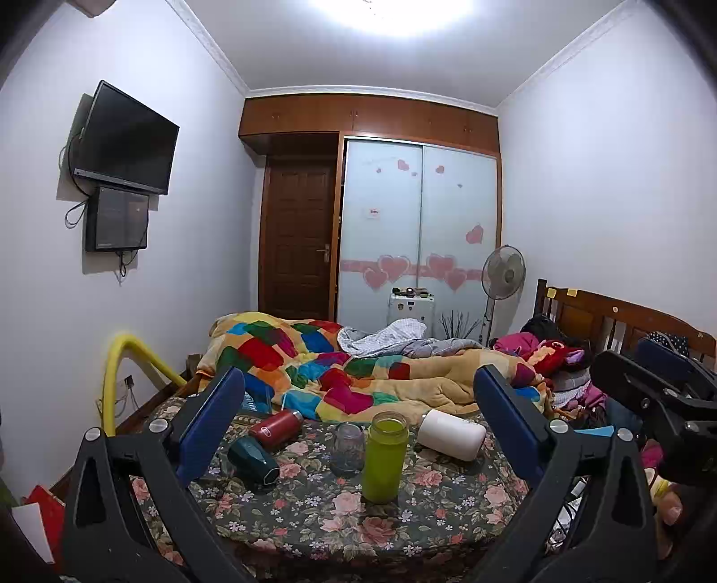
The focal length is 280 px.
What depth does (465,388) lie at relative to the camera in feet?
2.89

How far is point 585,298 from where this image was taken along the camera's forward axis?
3.874 feet

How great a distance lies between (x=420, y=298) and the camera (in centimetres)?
218.3

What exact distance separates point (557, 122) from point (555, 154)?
0.25 m

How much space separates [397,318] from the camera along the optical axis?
2169 mm

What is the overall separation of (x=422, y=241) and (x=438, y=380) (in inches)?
67.46

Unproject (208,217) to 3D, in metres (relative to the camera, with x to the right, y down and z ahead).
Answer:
(-1.236, -0.586, 1.964)

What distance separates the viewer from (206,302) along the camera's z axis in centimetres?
203.3

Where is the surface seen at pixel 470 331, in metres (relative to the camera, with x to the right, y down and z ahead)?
(1.060, 0.405, 2.448)

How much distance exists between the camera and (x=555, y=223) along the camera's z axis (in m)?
1.54

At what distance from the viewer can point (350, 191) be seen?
7.802 feet

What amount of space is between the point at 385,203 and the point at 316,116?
1087mm

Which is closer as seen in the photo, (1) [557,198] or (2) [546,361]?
(2) [546,361]

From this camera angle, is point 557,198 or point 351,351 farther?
point 557,198

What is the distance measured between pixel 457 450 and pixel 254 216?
312.7 centimetres

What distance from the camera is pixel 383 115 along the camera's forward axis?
2220mm

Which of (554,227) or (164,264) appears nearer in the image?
(164,264)

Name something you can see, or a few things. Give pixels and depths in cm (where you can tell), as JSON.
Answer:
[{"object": "floral-cloth table", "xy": [341, 516], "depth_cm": 34.4}, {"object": "white cup", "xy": [451, 434], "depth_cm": 47.7}, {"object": "patchwork quilt", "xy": [359, 372], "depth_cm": 105.6}, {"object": "green cup", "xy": [384, 456], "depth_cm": 35.1}, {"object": "dark teal cup", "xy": [253, 460], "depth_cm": 39.5}, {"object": "clear glass jar", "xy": [347, 449]}]
